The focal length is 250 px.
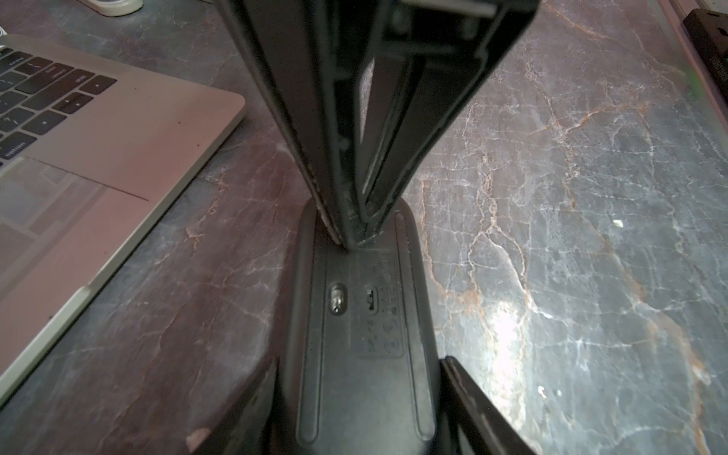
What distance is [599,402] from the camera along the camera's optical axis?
0.099m

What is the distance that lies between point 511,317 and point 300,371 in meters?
0.093

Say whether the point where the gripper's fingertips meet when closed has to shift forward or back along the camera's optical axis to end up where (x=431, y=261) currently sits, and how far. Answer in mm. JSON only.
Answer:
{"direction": "forward", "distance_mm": 31}

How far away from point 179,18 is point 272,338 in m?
0.291

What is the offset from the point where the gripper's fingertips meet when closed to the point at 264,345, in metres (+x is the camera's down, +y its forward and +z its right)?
(-0.004, 0.010, -0.040)

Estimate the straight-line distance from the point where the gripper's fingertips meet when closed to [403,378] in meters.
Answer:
0.024

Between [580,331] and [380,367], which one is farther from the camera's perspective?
[580,331]

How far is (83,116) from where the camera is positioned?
155mm

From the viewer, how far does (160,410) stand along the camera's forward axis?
0.093 meters

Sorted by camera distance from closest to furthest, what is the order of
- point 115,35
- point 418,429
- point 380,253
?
point 418,429, point 380,253, point 115,35

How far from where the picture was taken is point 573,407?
0.098 metres

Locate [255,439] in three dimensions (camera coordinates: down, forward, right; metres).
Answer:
(0.050, 0.064, -0.026)

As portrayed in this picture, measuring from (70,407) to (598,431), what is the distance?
194 millimetres

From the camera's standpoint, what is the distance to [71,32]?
0.717 feet

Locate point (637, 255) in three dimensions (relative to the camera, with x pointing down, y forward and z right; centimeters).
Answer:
(1.5, 13.0, 14.1)

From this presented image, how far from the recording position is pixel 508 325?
0.367 ft

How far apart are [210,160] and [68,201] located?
0.066 metres

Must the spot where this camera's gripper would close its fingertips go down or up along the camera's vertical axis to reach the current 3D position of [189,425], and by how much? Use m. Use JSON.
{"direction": "down", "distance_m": 0.017}

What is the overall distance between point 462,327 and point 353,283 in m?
0.055

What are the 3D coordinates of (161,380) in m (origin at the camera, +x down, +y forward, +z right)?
(0.056, 0.098, -0.077)

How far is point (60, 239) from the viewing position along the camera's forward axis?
0.382 ft

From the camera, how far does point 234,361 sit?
0.102m

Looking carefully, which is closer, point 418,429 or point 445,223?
point 418,429

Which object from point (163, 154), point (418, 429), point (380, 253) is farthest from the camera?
point (163, 154)

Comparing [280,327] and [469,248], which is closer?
[280,327]

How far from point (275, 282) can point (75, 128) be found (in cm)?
15.4

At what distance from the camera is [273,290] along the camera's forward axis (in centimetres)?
11.6
